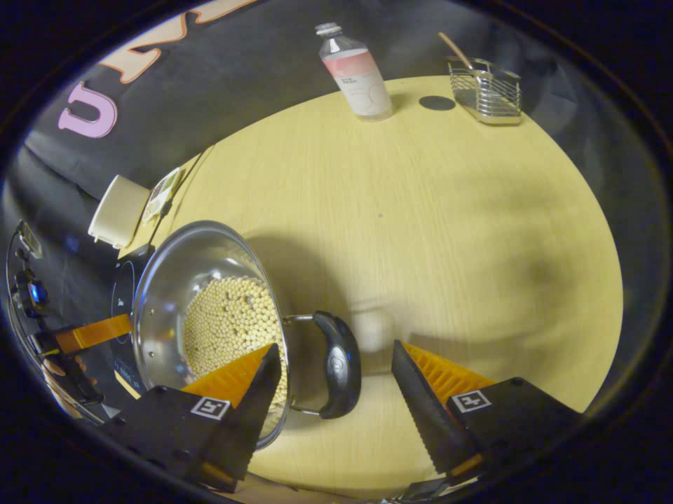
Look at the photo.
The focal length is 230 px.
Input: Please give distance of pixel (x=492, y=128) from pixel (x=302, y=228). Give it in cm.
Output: 29.9 cm
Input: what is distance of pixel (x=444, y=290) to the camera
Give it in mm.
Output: 177 mm
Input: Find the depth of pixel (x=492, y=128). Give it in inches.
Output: 8.0 in
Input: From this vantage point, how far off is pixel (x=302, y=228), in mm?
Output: 253 mm
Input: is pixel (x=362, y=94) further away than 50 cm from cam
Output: no
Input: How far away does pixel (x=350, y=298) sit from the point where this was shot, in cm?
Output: 20.5 cm
